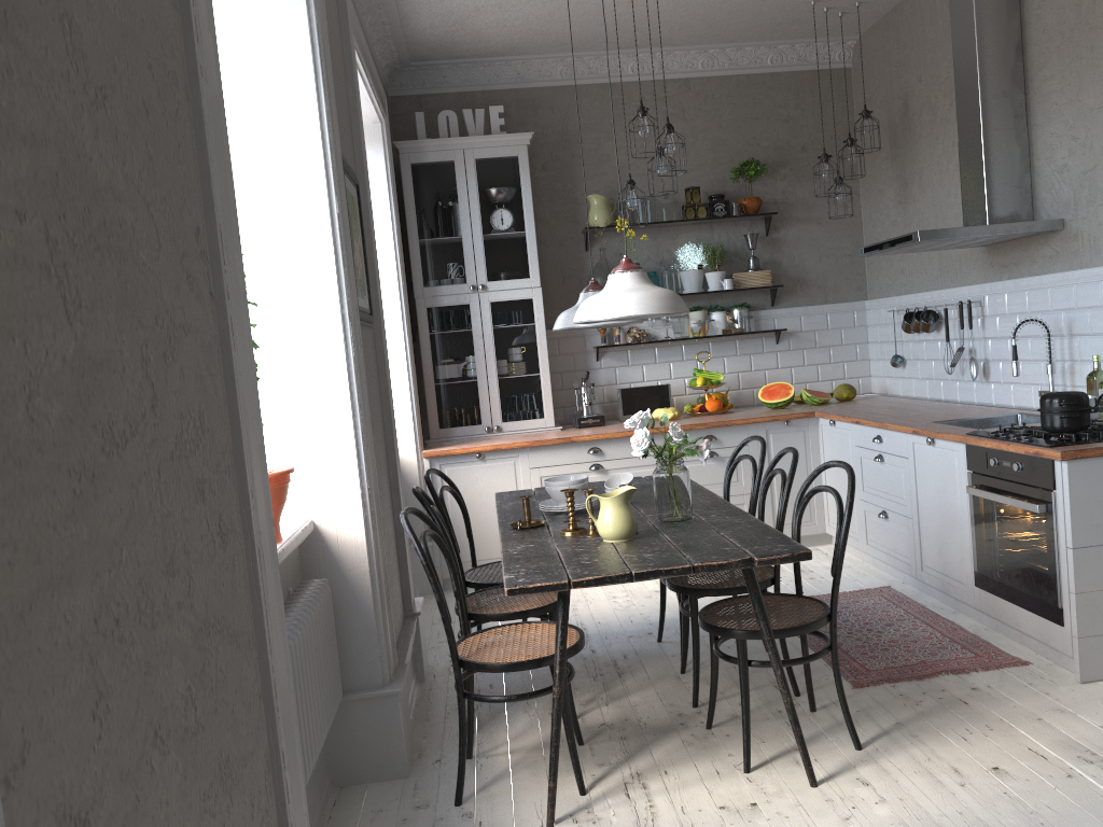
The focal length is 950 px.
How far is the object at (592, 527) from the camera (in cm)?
329.0
